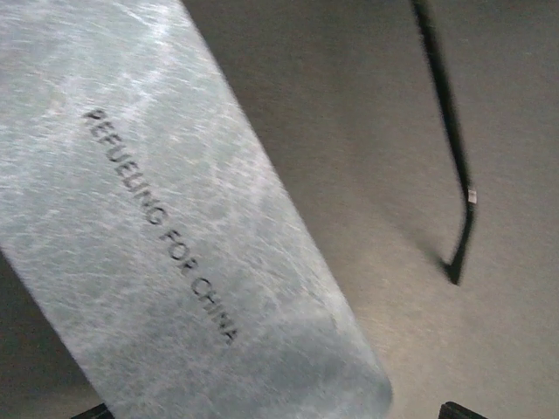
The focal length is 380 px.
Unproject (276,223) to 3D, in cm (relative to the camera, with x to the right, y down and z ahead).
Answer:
(-0.1, 0.3, 9.7)

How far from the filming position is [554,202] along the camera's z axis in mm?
167

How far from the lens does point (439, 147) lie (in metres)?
0.152

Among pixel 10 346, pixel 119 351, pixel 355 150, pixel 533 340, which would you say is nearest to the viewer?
pixel 119 351

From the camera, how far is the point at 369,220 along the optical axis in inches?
5.64

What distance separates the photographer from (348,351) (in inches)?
4.02

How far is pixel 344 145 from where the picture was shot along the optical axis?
141 mm

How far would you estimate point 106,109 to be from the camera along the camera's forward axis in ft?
0.286

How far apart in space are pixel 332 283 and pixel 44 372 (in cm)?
9.1

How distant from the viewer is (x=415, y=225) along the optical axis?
148 mm

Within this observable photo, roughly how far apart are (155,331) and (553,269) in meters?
0.170

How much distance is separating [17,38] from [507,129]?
174mm

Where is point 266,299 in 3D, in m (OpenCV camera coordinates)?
(-0.003, 0.023, 0.096)

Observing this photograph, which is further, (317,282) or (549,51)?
(549,51)

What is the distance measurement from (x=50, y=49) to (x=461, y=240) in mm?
150

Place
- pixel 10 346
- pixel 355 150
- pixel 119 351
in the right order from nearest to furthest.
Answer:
pixel 119 351 < pixel 10 346 < pixel 355 150

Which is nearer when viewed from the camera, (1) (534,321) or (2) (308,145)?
(2) (308,145)

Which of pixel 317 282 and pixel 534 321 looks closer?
pixel 317 282

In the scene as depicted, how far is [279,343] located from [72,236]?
0.055m

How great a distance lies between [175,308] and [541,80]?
17.9cm

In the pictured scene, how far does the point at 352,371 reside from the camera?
10.2 cm

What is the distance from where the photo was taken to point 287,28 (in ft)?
0.447

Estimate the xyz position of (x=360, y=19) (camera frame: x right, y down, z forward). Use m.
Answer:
(0.031, -0.072, 0.144)
